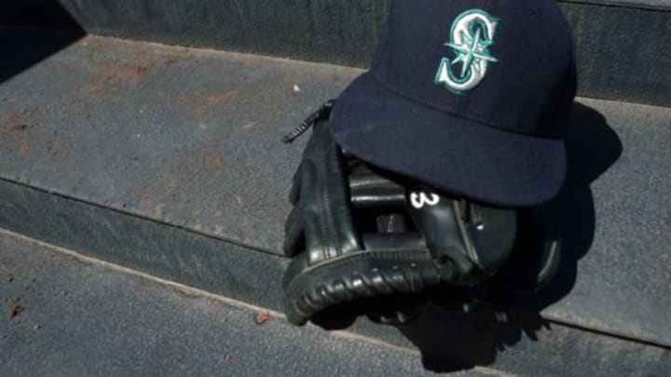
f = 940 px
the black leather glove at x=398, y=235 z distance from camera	76.7 cm.
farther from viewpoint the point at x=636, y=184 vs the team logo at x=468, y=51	The point at x=636, y=184.
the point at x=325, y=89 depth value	110.9 cm.
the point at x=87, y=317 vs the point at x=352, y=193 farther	The point at x=87, y=317.
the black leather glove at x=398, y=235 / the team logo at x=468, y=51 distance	16.0 cm.
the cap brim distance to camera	71.2 cm.
